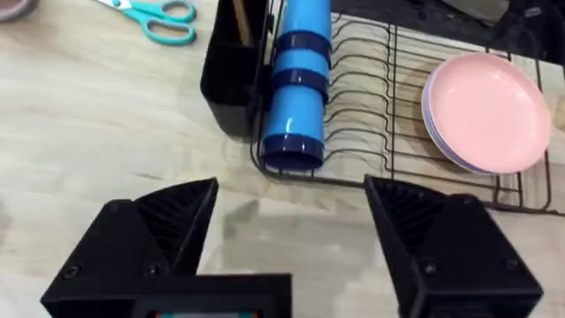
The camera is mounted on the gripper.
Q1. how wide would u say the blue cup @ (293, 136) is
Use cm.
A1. 6.4 cm.

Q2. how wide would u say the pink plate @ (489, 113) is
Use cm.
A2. 17.6 cm.

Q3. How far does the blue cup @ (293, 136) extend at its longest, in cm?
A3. 10.3 cm.

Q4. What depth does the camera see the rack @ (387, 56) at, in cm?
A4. 50.2 cm.

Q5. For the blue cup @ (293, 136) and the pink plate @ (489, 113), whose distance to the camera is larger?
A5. The pink plate.

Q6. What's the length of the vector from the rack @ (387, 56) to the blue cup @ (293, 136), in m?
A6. 0.252 m.

